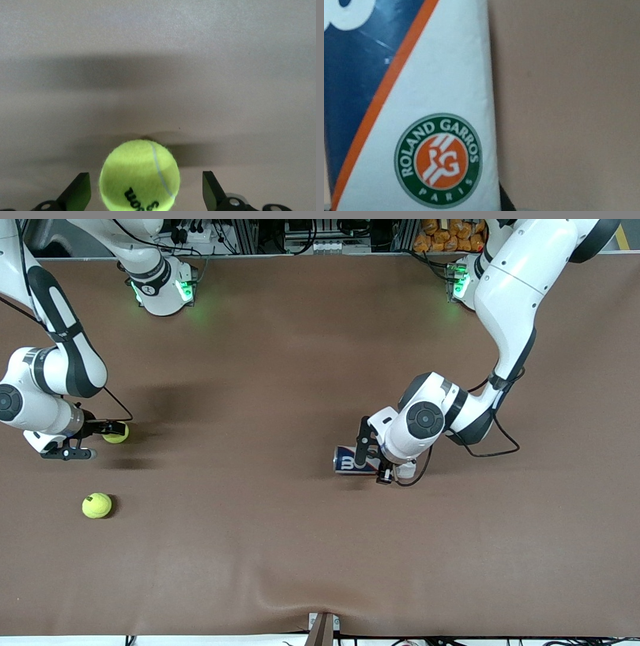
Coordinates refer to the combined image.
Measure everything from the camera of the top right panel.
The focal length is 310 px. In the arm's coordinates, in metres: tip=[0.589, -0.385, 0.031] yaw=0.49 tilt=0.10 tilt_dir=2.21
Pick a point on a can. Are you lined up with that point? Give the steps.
Can: at (402, 81)
Going straight down, the gripper lands at: (429, 200)
Error right in the image ≈ -0.002 m
Error up in the image ≈ 0.062 m
Image right, in the arm's axes = (cos(yaw), sin(yaw)) = (cos(0.49), sin(0.49)) = (0.882, 0.471)
Image up, in the arm's axes = (-sin(yaw), cos(yaw)) = (-0.471, 0.882)
Move = error right · image right + error up · image up = -0.002 · (0.882, 0.471) + 0.062 · (-0.471, 0.882) = (-0.031, 0.054) m
New position = tip + move = (0.589, -0.385) + (-0.031, 0.054) = (0.558, -0.331) m
Length of the move = √((-0.031)² + 0.054²) = 0.062 m
Lined up (within 0.02 m)? 0.062 ≥ 0.02, so no
